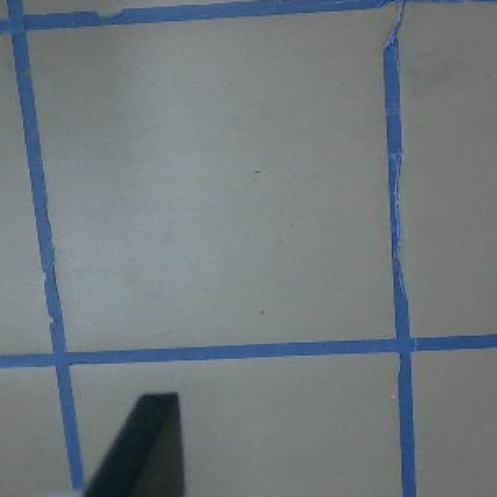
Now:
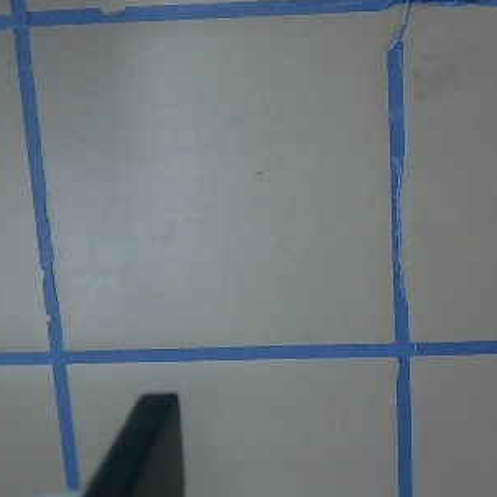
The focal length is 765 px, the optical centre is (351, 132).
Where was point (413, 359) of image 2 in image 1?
[414, 355]
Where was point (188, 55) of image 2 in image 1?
[185, 55]
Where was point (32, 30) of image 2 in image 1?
[29, 34]
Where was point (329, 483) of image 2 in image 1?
[333, 479]
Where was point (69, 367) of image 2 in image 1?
[73, 368]
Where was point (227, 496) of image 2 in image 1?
[232, 494]
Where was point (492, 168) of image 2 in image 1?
[489, 163]
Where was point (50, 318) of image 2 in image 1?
[52, 320]
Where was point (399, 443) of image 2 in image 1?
[401, 438]
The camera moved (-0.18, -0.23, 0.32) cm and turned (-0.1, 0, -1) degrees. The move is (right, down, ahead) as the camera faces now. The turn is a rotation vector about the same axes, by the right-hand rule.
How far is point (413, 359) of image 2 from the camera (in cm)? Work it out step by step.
In image 1: (414, 355)
Lens distortion: small
Corrected for the turn = (414, 355) rotated by (0.1, 0, 1) degrees = (410, 355)
Shift in y = 355 - 359 = -4 px, too small to triangulate
Depth by eye ≈ 53.5 cm
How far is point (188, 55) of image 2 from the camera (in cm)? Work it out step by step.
In image 1: (185, 55)
Lens distortion: small
Corrected for the turn = (185, 55) rotated by (0.1, 0, 1) degrees = (186, 51)
Shift in y = 51 - 55 = -4 px, too small to triangulate
Depth by eye ≈ 50.2 cm
